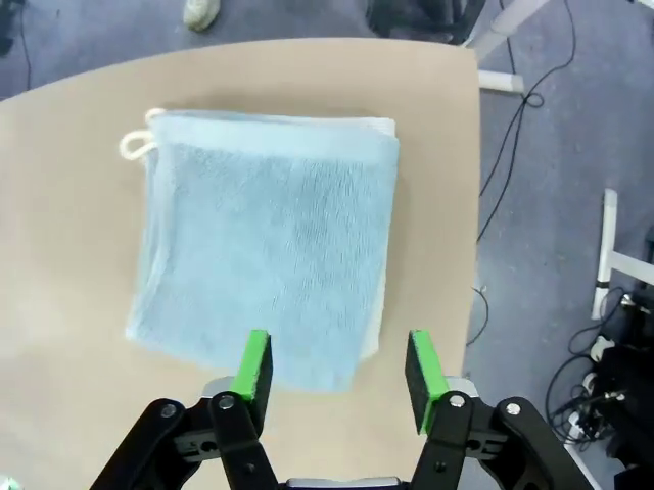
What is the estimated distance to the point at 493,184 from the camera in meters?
1.122

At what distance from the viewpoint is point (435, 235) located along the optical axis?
0.904ft

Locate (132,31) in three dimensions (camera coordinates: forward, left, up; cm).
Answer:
(105.0, 71.8, 81.3)

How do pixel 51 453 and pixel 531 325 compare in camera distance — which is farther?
pixel 531 325

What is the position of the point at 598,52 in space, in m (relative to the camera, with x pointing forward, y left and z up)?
(0.987, -1.030, 0.764)

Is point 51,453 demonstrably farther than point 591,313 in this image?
No

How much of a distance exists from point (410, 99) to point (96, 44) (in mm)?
1421

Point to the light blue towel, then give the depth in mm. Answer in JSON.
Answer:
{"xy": [271, 235], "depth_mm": 232}

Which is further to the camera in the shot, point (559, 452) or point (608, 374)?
point (608, 374)

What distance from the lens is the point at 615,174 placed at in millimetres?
1072

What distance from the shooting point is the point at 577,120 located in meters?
1.050

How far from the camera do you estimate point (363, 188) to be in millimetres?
217

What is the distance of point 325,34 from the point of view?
1.035 metres

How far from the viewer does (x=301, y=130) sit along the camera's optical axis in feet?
0.690

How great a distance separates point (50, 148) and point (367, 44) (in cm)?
30.2

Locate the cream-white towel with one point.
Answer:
[380, 307]

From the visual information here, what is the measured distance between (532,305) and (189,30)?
154.4cm

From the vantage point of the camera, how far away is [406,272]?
282 mm

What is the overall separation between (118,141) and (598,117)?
145.7 centimetres
